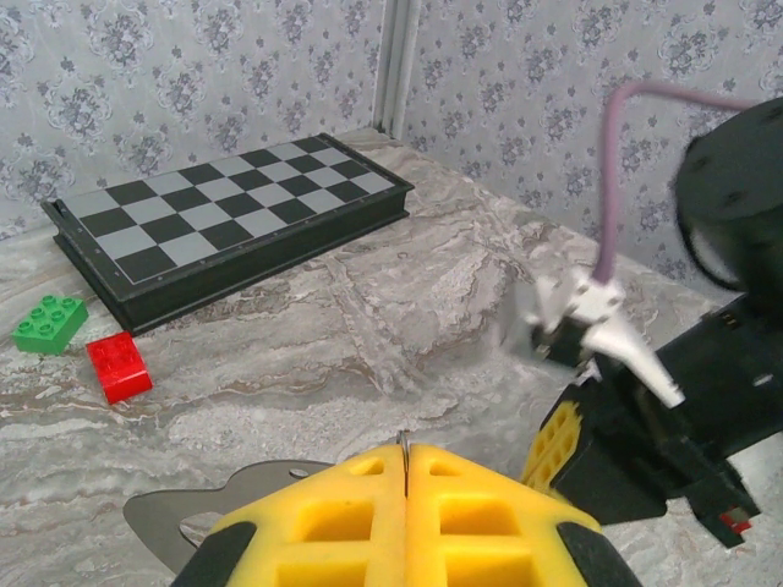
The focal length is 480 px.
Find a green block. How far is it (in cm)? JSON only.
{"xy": [53, 323], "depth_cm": 38.7}
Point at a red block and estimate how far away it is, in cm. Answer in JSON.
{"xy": [115, 357], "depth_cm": 37.0}
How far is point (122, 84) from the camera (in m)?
0.522
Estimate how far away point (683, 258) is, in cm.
65.7
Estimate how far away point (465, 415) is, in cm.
40.1
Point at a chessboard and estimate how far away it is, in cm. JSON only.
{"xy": [166, 243], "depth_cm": 45.0}
